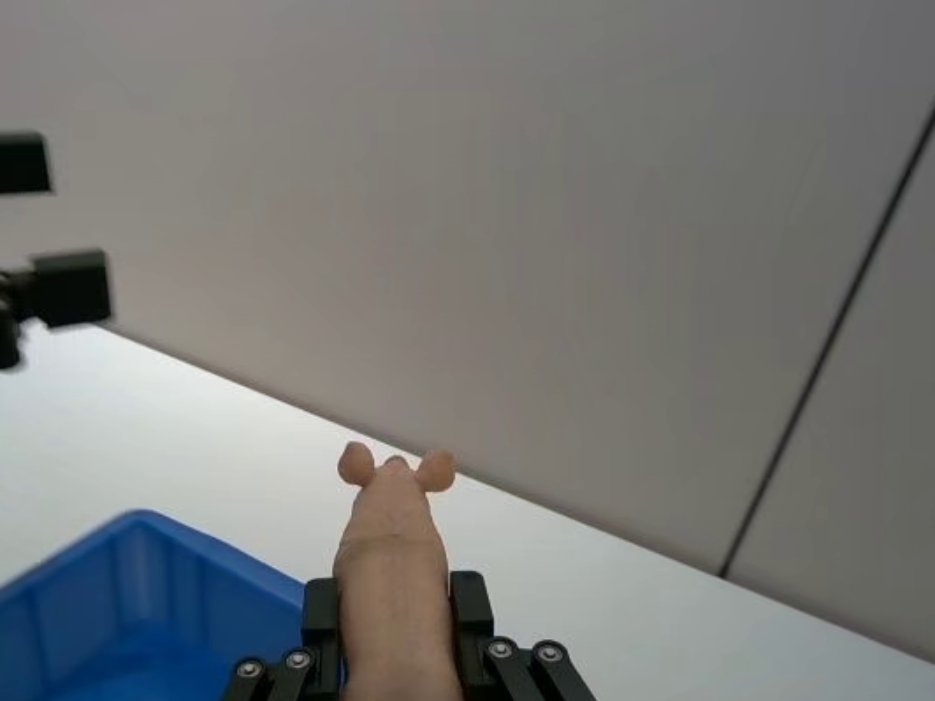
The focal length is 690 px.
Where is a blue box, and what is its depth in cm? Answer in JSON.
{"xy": [83, 677], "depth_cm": 34.7}
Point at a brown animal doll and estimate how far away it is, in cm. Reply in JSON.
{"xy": [403, 694], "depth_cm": 13.4}
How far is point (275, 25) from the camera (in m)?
0.507
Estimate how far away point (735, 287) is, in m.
0.412
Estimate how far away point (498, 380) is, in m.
0.524
